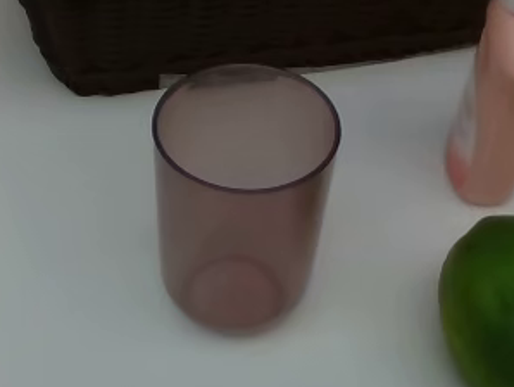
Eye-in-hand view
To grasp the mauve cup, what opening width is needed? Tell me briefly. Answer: Best guess: 2.6 inches.
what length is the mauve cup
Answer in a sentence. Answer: It comes to about 4.4 inches.
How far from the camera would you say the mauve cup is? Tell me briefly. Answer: About 17.2 inches from the camera.
